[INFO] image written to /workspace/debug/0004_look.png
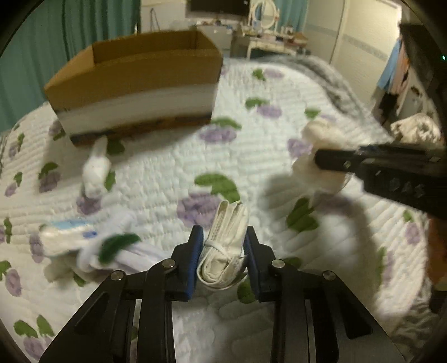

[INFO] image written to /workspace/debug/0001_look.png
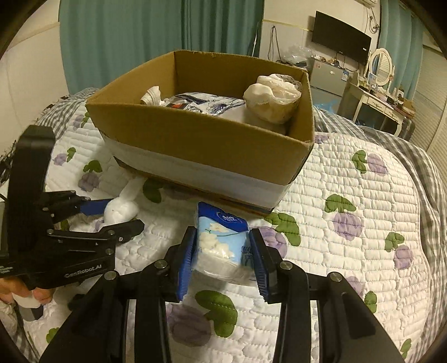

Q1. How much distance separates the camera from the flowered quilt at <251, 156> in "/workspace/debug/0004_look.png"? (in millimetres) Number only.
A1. 199

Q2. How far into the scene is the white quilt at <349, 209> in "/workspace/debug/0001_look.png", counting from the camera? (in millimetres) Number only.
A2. 175

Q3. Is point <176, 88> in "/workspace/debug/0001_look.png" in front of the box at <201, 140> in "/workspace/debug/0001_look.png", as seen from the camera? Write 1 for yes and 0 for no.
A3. 0

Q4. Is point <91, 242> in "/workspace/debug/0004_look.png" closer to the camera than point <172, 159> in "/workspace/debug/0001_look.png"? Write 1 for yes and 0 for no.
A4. 1

